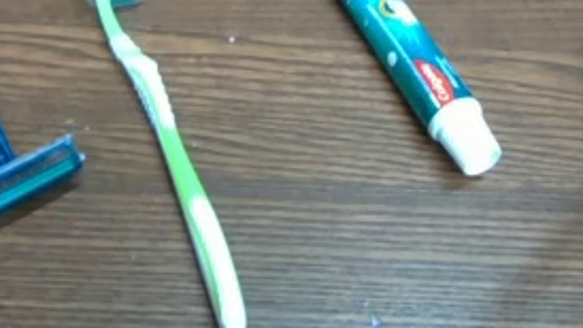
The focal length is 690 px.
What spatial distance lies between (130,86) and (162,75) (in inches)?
0.53

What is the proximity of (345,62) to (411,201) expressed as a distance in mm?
70

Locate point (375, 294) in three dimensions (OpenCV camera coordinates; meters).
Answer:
(0.028, 0.043, 0.232)

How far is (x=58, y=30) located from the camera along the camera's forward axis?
0.936 ft

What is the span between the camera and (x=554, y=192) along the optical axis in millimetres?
261

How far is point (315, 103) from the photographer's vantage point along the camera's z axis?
0.903 ft

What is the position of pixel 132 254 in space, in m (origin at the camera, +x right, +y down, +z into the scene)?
(-0.052, 0.029, 0.233)

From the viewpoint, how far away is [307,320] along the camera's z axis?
0.739 ft

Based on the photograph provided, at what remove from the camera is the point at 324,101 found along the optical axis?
276 millimetres

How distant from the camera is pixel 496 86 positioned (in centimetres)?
28.9

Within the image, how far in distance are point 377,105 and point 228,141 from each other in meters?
0.062

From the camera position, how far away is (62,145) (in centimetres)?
23.4

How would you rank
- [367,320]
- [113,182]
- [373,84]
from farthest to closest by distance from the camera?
[373,84]
[113,182]
[367,320]

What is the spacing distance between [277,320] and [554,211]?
11.1 centimetres

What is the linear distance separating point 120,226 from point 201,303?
0.039m

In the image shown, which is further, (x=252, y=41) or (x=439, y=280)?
(x=252, y=41)

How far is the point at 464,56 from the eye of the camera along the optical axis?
0.297 meters

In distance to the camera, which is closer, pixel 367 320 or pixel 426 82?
pixel 367 320

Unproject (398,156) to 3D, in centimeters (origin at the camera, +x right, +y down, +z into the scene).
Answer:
(4.1, -0.3, 26.4)

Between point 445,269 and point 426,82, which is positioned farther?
point 426,82

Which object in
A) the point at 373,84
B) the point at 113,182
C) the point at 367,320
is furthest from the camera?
the point at 373,84

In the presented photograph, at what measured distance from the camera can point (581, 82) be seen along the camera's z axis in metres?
0.295

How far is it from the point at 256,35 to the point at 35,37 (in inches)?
3.56
